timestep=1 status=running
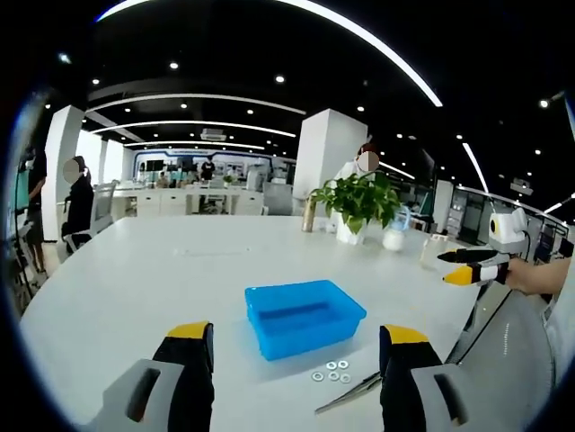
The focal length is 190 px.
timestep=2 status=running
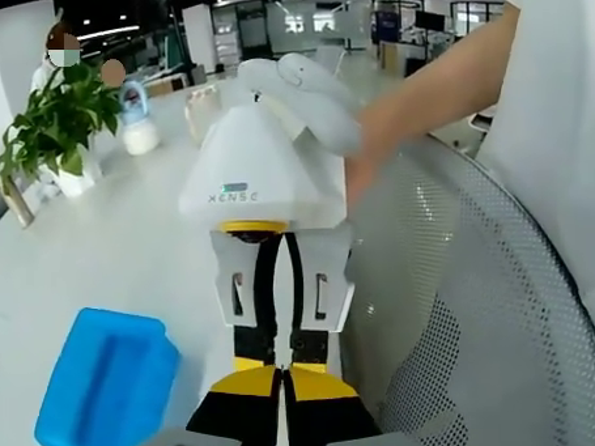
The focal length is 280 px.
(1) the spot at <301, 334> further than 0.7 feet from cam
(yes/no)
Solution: No.
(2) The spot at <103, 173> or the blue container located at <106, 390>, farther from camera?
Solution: The spot at <103, 173>.
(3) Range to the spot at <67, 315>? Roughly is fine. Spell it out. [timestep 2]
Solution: One foot.
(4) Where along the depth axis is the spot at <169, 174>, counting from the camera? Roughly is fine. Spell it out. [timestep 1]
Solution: Thirteen feet.
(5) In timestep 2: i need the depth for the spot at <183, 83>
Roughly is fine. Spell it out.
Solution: Seven feet.
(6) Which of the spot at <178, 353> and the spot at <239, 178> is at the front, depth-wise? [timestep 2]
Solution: The spot at <239, 178>.
